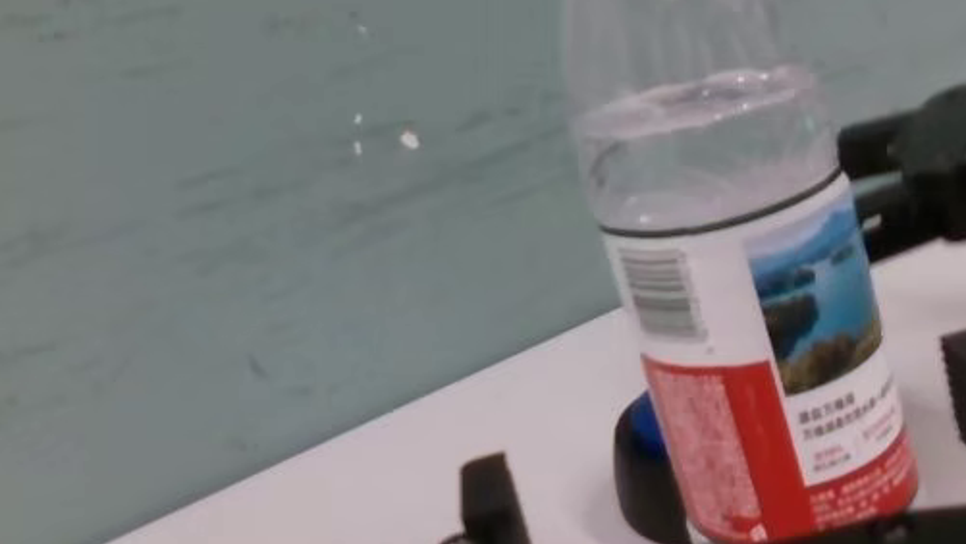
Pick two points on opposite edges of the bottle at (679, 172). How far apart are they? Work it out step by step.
Real size ≈ 6.3 cm
Opposite edges: (587, 194), (835, 137)
Size in the image = √((835 − 587)² + (194 − 137)²) = 254 px
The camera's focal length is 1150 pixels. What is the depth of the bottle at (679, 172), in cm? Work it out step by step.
Distance = focal length × real size / size in the image = 1150 × 6.3 / 254 = 28.5 cm
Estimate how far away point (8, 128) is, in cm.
49.5
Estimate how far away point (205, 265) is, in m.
0.535
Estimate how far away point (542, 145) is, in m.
0.599
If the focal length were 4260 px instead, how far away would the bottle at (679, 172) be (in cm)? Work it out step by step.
Distance = focal length × real size / size in the image = 4260 × 6.3 / 254 = 105.7 cm
